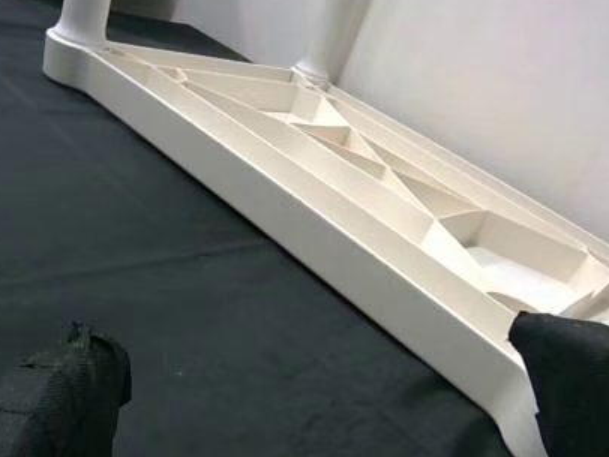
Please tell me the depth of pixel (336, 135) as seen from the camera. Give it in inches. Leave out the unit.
24.1

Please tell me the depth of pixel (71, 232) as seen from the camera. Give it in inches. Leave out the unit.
13.7

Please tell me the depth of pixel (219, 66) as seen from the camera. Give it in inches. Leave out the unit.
26.3

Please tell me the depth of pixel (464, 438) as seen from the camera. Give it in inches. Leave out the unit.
12.7

